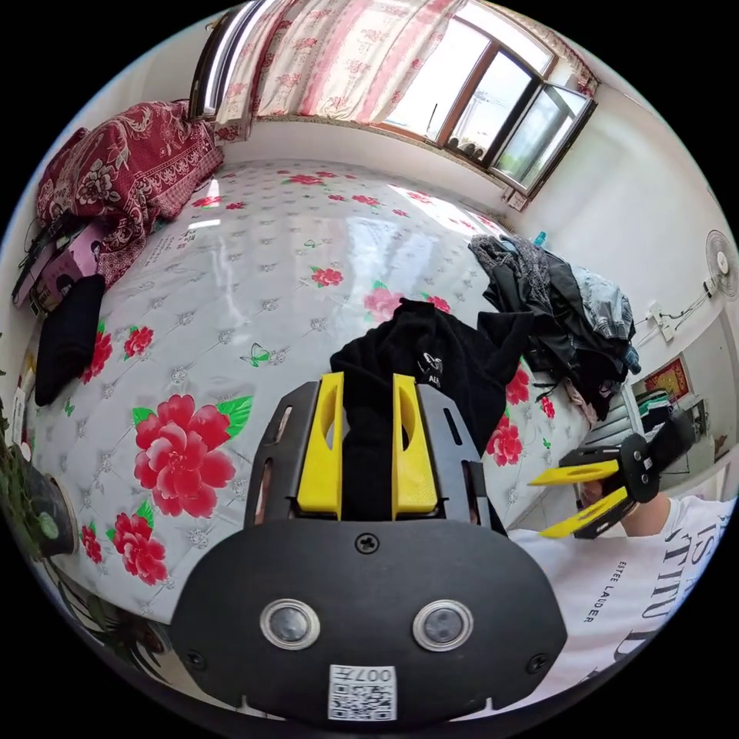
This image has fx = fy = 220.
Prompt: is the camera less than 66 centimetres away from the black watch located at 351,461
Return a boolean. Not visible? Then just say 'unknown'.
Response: unknown

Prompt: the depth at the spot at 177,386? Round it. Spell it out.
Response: Twenty-nine centimetres

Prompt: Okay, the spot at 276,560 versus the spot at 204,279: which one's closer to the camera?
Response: The spot at 276,560

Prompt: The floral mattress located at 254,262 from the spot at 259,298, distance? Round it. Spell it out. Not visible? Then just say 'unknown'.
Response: Fifteen centimetres

